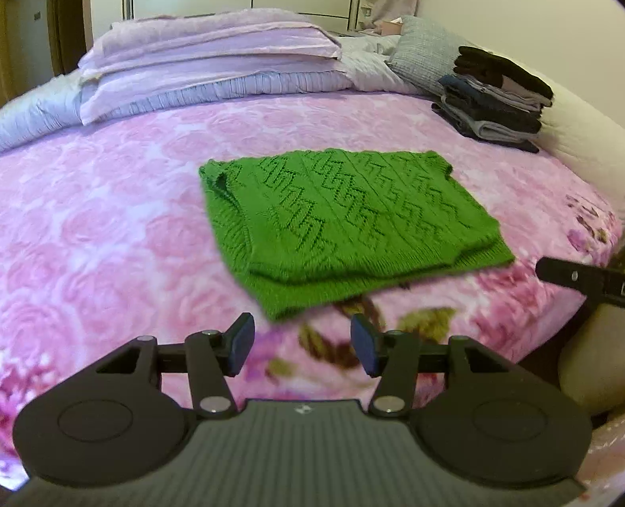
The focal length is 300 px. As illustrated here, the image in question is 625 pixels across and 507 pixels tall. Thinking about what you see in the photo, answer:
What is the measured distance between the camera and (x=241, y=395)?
201mm

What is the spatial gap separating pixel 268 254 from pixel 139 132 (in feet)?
1.746

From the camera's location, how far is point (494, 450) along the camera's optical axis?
4.0 centimetres

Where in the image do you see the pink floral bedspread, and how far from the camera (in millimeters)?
[112, 218], 339 millimeters

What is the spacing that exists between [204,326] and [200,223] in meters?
0.150

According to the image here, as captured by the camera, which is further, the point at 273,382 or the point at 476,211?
the point at 476,211

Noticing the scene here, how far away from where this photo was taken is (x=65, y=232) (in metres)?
0.307

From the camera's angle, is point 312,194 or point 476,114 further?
point 476,114

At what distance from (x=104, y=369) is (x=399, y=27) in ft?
6.718

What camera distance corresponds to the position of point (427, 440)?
47mm

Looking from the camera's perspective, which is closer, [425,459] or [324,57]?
[425,459]

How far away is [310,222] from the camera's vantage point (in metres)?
0.323

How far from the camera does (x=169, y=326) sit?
9.48 inches

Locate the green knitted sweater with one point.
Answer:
(343, 222)

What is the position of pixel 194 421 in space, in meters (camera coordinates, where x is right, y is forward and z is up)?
(-0.026, 0.053, -0.038)

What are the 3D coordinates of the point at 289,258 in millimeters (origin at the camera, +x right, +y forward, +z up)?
(-23, 281, -5)

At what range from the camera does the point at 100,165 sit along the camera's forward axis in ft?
1.460

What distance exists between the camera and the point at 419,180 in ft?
1.343

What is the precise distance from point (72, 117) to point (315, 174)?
72.7cm
